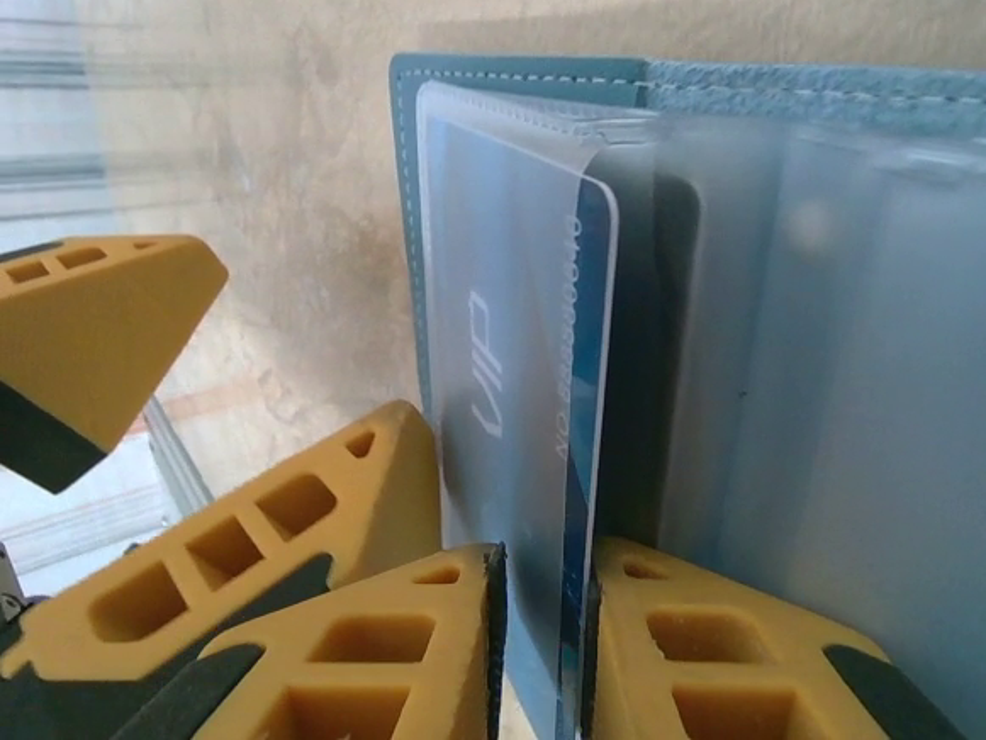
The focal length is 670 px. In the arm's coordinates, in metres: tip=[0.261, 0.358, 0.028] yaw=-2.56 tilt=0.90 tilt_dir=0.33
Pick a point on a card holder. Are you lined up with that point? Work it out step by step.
Card holder: pixel (730, 87)
Where the gripper would land if it went straight down: (543, 569)
Gap right in the picture ≈ 0.017 m
Gap up in the picture ≈ 0.063 m
Picture right, in the arm's axes = (cos(yaw), sin(yaw)) = (cos(-2.56), sin(-2.56)) = (-0.836, -0.549)
Picture up, in the arm's axes = (-sin(yaw), cos(yaw)) = (0.549, -0.836)
Move = gap right × picture right + gap up × picture up = 0.017 × (-0.836, -0.549) + 0.063 × (0.549, -0.836) = (0.020, -0.062) m
New position = tip + move = (0.261, 0.358) + (0.020, -0.062) = (0.281, 0.296) m
Distance to move = √(0.020² + (-0.062)²) = 0.065 m
Lined up (within 0.02 m)? 0.065 ≥ 0.02, so no
